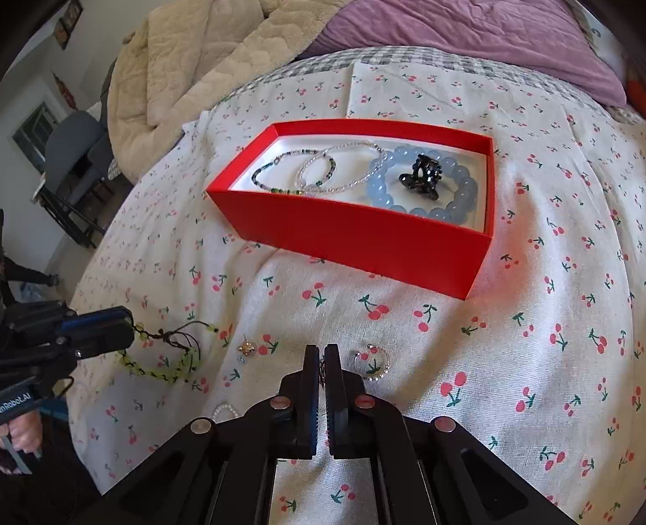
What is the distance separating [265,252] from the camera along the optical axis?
188 millimetres

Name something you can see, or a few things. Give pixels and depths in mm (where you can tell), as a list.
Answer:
- purple blanket (467, 32)
- black hair clip (421, 176): 133 mm
- green bead bracelet (163, 368)
- pearl ring (225, 410)
- rhinestone hoop (373, 364)
- gold stud (246, 348): 147 mm

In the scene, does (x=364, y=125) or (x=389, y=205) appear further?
(x=364, y=125)

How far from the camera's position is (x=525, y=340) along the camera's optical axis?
0.097 meters

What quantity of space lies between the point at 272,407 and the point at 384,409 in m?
0.036

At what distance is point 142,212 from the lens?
35.6 centimetres

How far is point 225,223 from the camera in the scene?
0.218 metres

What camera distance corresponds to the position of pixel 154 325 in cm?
17.9

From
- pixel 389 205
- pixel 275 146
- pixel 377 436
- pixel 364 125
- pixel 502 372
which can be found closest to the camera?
pixel 377 436

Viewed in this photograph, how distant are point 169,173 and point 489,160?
1.632ft

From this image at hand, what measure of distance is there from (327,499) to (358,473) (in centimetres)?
2.2

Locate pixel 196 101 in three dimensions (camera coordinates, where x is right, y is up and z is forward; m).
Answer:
(-0.279, 0.369, 0.441)

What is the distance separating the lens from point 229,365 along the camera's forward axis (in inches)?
5.67

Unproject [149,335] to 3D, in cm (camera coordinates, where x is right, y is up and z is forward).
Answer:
(-14.8, -5.8, 17.5)

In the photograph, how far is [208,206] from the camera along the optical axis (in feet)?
0.721

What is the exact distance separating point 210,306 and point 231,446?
132 mm

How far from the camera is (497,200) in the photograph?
155 millimetres

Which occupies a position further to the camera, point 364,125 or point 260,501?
point 364,125
